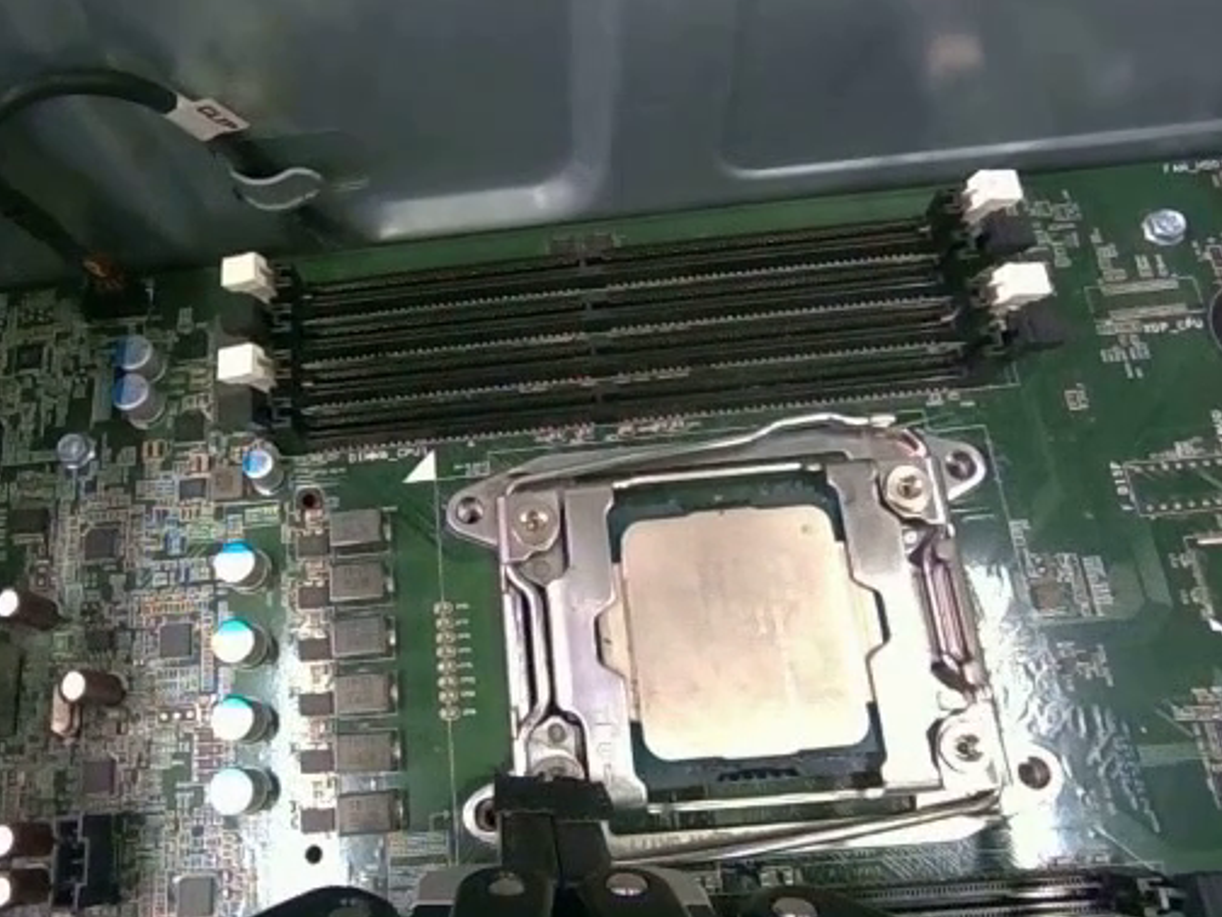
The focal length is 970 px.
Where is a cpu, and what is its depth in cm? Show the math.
Location: (738, 631)
Edges: (628, 646), (876, 618)
Size in pixels = √((876 - 628)² + (646 - 618)²) = 250 px
Physical size ≈ 4.5 cm
Depth = focal length · physical size / size in pixels = 970 · 4.5 / 250 = 17.5 cm
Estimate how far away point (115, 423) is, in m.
0.20
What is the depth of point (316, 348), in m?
0.20
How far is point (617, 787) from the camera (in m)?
0.17
